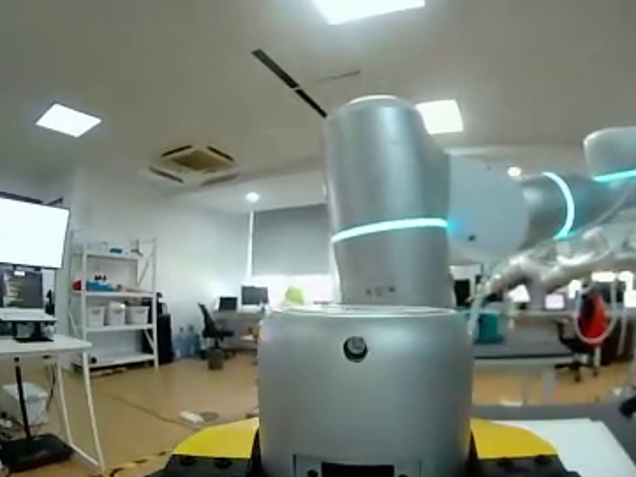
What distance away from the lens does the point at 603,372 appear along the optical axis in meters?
3.152

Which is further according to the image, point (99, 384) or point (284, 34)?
point (99, 384)

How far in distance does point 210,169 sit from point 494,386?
13.872 feet

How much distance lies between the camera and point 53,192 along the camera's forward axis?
4.396 metres

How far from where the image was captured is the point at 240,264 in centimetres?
661.1

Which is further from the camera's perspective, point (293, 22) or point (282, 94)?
point (282, 94)

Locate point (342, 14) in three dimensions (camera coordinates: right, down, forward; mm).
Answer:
(99, -1309, 1898)

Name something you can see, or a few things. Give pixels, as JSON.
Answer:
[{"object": "probe", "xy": [367, 358]}]

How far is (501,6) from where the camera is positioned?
5.644 ft

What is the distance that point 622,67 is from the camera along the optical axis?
1.891 metres

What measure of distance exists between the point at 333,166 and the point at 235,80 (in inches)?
109.89

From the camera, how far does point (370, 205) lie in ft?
0.933

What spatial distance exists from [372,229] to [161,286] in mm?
5541

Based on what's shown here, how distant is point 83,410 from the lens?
2438 mm

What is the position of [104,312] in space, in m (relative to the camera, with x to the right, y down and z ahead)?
(-2.639, 0.841, 3.975)

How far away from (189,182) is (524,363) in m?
4.879

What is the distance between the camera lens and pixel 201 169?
4.698 meters

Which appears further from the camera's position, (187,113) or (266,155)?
(266,155)
